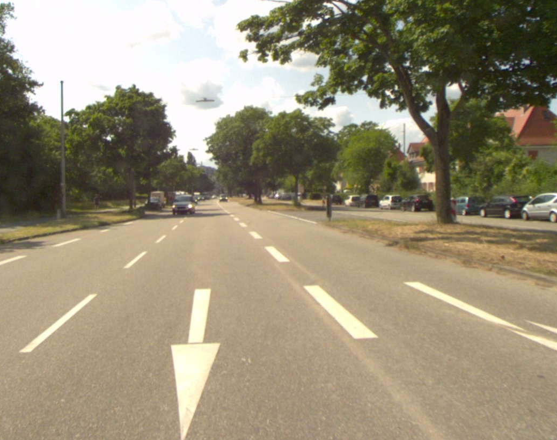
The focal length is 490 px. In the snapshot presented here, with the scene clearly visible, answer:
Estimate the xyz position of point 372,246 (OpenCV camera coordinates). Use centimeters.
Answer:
(253, 72, 1424)

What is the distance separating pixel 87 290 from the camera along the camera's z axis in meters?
8.74

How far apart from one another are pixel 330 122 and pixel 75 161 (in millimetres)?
25403

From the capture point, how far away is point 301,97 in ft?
71.0

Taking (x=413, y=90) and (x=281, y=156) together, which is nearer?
(x=413, y=90)

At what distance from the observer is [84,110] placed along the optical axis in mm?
41861

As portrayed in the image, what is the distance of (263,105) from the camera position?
61.2 meters

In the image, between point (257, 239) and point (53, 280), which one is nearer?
point (53, 280)

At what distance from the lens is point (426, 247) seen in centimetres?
1262

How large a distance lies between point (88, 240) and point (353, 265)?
1246 centimetres

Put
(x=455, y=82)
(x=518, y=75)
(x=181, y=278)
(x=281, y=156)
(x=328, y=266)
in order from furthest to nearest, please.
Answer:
(x=281, y=156)
(x=455, y=82)
(x=518, y=75)
(x=328, y=266)
(x=181, y=278)

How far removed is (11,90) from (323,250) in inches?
1244

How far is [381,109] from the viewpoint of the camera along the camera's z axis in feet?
71.8

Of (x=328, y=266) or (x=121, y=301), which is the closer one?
(x=121, y=301)

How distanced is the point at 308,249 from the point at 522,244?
5148 millimetres

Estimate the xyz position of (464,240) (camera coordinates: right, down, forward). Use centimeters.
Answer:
(474, 52, 1349)

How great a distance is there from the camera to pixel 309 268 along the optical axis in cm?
1033

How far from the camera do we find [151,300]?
25.6 ft

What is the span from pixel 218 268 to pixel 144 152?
39.1 metres

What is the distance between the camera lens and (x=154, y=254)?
13835 mm

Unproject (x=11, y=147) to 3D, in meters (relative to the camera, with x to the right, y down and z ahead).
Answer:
(-19.77, -5.27, 33.60)

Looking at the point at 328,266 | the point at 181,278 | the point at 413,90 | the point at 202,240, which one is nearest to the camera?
the point at 181,278

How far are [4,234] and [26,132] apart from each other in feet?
68.7
